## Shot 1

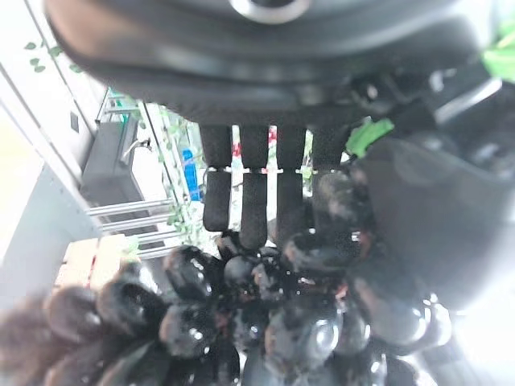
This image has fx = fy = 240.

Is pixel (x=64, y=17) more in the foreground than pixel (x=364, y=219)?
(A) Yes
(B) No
A
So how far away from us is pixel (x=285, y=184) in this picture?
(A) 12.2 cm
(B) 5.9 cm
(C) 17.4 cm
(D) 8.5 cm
A
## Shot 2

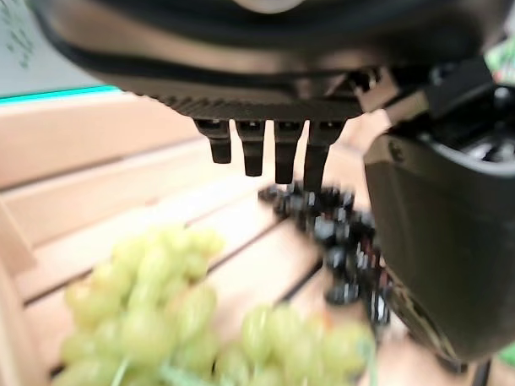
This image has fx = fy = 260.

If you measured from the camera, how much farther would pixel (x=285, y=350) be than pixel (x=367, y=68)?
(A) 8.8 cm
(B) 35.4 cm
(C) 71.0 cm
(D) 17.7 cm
A
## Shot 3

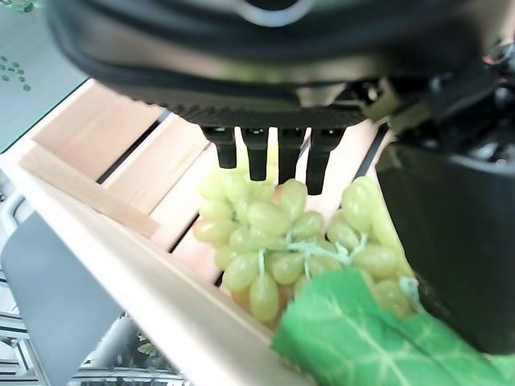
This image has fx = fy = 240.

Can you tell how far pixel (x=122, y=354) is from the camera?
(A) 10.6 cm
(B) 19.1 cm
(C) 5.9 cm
B
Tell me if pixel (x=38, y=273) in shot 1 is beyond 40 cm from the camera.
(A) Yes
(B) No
A
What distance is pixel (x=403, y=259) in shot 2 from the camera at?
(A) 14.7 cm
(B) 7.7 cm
B
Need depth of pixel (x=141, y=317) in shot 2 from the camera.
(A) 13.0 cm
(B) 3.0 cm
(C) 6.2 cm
A
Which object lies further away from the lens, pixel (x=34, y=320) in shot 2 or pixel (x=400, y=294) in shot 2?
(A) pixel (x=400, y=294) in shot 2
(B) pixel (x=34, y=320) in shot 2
B
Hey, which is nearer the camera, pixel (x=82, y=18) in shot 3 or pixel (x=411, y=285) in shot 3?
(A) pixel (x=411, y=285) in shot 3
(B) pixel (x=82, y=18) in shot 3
B
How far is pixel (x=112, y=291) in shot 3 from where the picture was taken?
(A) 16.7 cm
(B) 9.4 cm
B
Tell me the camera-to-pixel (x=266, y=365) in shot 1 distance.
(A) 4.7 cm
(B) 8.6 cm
B
